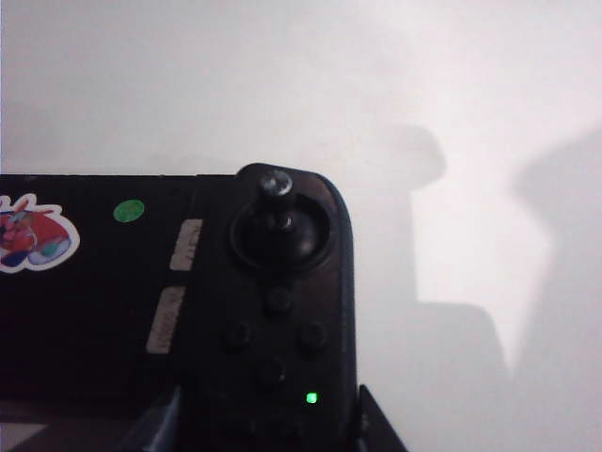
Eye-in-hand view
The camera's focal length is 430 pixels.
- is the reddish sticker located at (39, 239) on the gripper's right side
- no
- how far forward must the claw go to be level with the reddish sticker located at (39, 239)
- Looks like 5.1 centimeters.
